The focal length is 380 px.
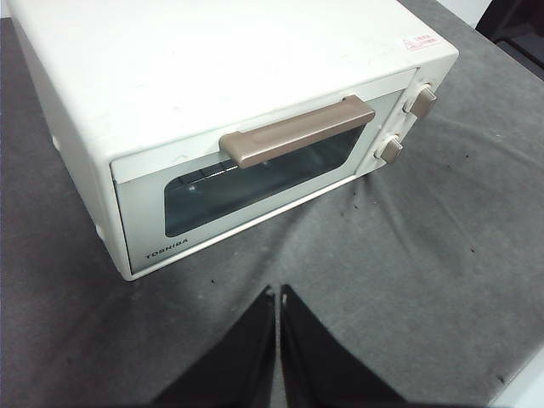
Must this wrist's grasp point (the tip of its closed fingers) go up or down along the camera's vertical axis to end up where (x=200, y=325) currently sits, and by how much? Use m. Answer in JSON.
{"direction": "down", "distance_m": 0.094}

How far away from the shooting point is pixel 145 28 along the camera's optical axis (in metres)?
0.304

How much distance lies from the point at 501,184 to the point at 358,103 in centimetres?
40.8

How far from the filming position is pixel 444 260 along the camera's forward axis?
0.502m

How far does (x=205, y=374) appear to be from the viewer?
0.239 ft

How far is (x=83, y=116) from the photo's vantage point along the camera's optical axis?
24.1 cm

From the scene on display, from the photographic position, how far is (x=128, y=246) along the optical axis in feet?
1.058

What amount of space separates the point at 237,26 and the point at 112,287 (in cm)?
27.6

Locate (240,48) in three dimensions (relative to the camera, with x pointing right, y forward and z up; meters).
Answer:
(-0.031, 0.317, 0.127)

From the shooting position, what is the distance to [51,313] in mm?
363

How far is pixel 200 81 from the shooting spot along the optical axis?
282mm

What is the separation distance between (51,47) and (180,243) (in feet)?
0.631

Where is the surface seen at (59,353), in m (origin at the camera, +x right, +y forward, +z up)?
(-0.195, 0.345, -0.132)

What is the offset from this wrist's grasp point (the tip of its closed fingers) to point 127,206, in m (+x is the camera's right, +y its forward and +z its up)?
(-0.108, 0.145, 0.026)

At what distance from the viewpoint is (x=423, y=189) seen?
57.2cm

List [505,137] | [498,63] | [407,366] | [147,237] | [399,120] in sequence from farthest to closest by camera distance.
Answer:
[498,63] > [505,137] > [399,120] > [407,366] > [147,237]

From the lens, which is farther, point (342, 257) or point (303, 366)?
point (342, 257)

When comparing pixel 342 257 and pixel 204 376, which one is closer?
pixel 204 376

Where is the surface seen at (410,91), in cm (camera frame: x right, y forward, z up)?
(14.0, 41.0, 12.0)

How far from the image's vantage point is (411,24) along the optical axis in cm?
40.9

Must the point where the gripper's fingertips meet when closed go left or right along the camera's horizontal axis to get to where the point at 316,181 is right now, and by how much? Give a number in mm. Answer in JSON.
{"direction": "right", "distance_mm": 45}

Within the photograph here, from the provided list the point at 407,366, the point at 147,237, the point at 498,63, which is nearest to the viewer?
the point at 147,237

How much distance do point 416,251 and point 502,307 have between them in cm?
12.1

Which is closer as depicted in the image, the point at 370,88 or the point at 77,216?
the point at 370,88

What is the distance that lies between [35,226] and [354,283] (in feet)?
1.166

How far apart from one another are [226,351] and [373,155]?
1.460 ft

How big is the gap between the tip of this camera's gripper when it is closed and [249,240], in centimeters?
32.4
